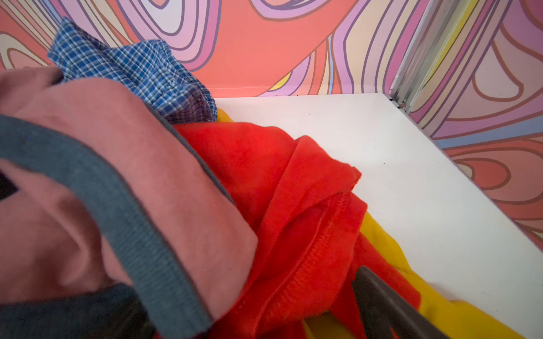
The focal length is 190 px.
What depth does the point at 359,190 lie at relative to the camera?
0.219 meters

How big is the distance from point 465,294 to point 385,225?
0.066 meters

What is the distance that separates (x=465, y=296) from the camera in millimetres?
147

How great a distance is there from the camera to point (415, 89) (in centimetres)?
38.1

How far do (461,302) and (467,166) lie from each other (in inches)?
9.86

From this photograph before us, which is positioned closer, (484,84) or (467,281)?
(467,281)

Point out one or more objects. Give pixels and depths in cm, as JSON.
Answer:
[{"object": "blue checked shirt", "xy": [140, 74], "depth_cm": 15.0}]

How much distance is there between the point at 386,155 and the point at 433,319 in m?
0.181

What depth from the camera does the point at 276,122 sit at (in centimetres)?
31.8

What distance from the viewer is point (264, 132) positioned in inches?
4.48

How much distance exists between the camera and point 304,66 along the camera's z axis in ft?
1.246

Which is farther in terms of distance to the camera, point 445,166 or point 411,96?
point 411,96

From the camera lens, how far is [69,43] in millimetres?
139

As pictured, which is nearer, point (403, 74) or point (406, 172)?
point (406, 172)

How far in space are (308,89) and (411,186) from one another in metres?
0.270

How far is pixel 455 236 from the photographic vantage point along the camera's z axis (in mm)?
180

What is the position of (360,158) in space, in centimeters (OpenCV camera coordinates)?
(13.5, -1.2, 25.6)

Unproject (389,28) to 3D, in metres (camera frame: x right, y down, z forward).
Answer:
(0.232, -0.236, 0.342)
